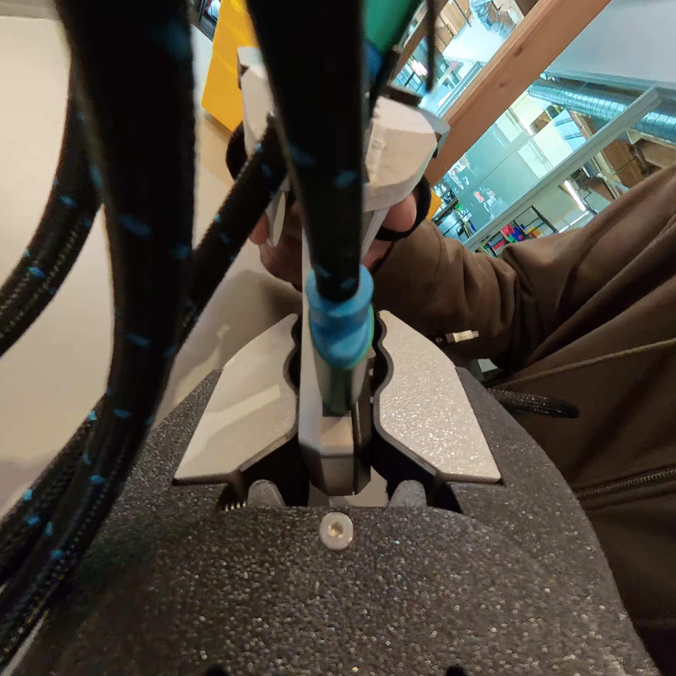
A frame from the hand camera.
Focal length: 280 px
closer one? the spot at (612, 330) / the spot at (667, 37)

spot at (612, 330)

I want to know how far the spot at (49, 74) is from the camera. (in m) Just the number.

0.199

Assess if the spot at (546, 156) is at a larger distance from the camera than the spot at (175, 325).

yes

